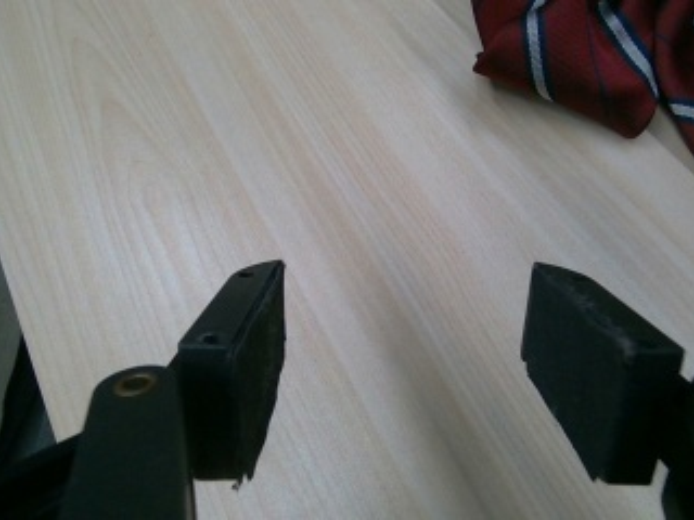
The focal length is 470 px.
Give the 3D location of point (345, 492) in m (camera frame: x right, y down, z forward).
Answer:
(0.000, 0.076, 0.154)

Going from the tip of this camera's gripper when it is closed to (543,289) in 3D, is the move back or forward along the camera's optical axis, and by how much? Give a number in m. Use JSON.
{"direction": "back", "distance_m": 0.018}

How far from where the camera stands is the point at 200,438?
0.234 ft

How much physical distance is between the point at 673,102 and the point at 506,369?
0.109m

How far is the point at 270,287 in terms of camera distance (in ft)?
0.300

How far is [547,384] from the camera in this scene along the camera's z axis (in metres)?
0.094

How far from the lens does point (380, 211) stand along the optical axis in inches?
7.02

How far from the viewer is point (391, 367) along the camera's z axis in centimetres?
16.2

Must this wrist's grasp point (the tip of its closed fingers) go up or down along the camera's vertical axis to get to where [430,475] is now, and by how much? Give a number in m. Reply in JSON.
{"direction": "down", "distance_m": 0.061}

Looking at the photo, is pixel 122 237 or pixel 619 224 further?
pixel 122 237

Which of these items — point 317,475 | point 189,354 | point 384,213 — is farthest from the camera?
point 384,213

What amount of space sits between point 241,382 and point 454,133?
0.142 m

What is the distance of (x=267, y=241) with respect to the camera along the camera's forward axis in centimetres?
18.3

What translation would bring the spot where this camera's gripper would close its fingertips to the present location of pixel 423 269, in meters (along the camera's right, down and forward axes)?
(0.016, -0.005, 0.057)

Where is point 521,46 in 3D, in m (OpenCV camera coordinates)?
(0.059, -0.072, 0.157)

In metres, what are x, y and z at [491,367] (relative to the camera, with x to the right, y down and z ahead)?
(0.048, 0.036, 0.156)

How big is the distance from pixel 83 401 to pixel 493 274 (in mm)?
158

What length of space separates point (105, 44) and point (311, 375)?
0.610 ft

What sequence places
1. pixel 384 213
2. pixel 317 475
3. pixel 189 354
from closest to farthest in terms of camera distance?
1. pixel 189 354
2. pixel 317 475
3. pixel 384 213

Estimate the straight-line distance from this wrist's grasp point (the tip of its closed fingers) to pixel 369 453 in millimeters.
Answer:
71

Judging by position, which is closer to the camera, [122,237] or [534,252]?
[534,252]

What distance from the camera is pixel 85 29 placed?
23.0cm

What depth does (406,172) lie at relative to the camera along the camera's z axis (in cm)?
18.1

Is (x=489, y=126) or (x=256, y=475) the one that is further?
(x=489, y=126)

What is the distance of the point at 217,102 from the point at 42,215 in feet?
0.294

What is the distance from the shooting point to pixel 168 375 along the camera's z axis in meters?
0.068

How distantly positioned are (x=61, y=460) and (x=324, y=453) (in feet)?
0.352
